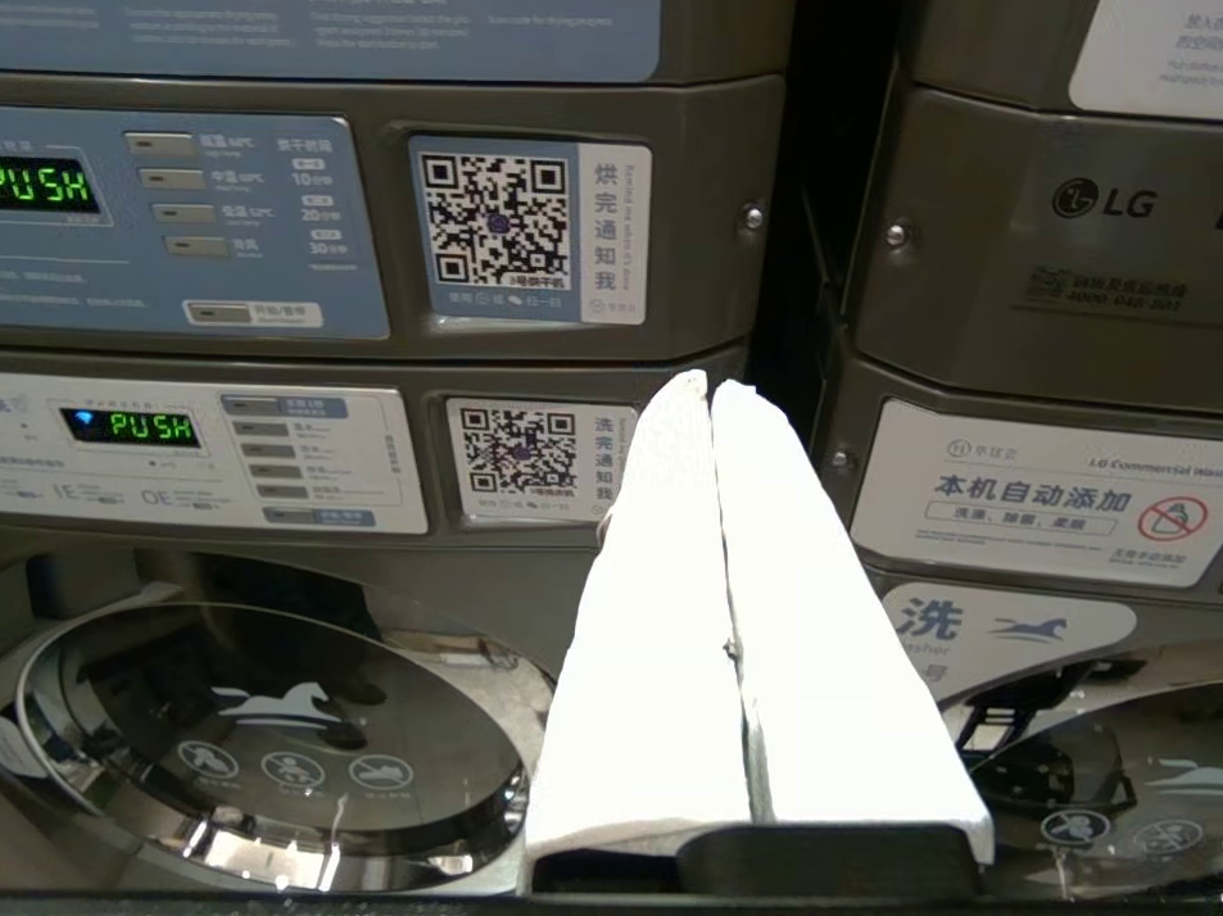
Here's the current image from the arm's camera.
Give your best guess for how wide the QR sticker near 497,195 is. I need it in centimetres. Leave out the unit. 6.2
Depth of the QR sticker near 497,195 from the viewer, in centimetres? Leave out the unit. 35.4
